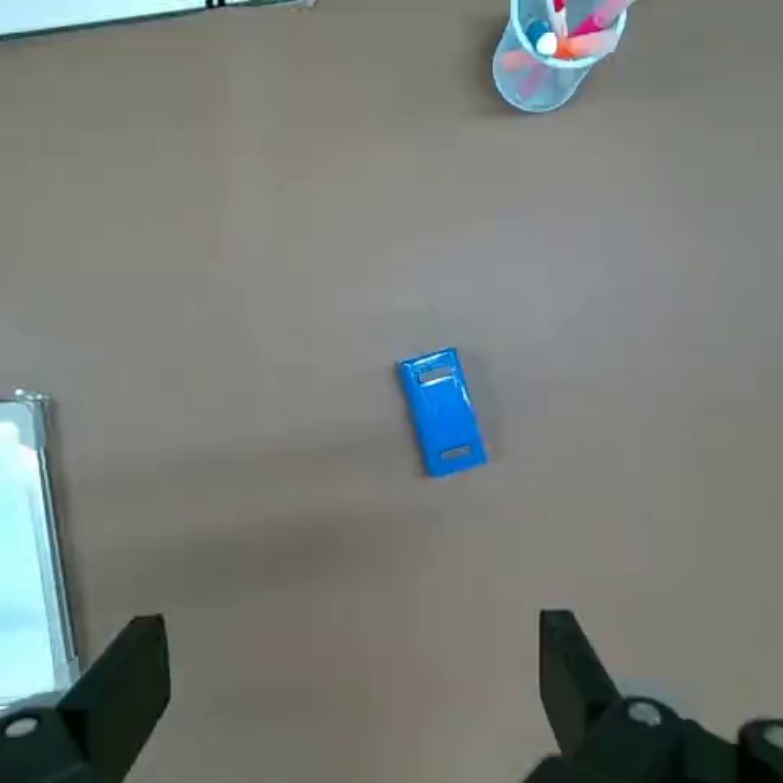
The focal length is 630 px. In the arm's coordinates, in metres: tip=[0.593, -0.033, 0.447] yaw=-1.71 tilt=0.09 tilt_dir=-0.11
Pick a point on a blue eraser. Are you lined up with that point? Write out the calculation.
Blue eraser: at (436, 392)
Going straight down, the gripper lands at: (387, 438)
Offset right in the picture ≈ 0.043 m
Offset up in the picture ≈ 0.043 m
Picture right, in the arm's axes = (cos(yaw), sin(yaw)) = (cos(-1.71), sin(-1.71)) = (-0.139, -0.990)
Picture up, in the arm's axes = (-sin(yaw), cos(yaw)) = (0.990, -0.139)
Move = offset right × picture right + offset up × picture up = 0.043 × (-0.139, -0.990) + 0.043 × (0.990, -0.139) = (0.037, -0.049) m
Goal = tip + move = (0.593, -0.033) + (0.037, -0.049) = (0.630, -0.082) m
Distance to move = √(0.037² + (-0.049)²) = 0.061 m
Lined up (within 0.02 m)? 0.061 ≥ 0.02, so no
